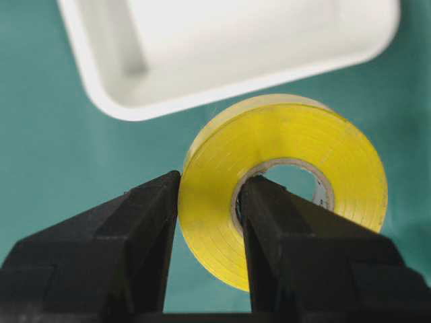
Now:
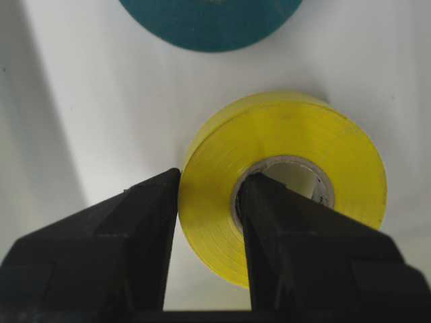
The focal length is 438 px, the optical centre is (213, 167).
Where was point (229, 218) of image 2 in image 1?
moved
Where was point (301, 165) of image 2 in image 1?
moved
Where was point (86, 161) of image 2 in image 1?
out of view
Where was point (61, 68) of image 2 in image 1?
out of view
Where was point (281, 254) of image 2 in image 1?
on the gripper
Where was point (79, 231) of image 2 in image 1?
on the gripper
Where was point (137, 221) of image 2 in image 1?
on the gripper
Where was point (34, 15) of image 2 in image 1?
out of view
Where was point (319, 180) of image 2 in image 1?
moved
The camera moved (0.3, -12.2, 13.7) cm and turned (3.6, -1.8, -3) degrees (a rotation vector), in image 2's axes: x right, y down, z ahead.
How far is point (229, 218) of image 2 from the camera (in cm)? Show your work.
Match in image 1: it moved, so can't triangulate
Depth by eye ≈ 14.5 cm
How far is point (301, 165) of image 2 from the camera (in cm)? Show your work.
Match in image 1: it moved, so can't triangulate
Depth by eye ≈ 13.9 cm
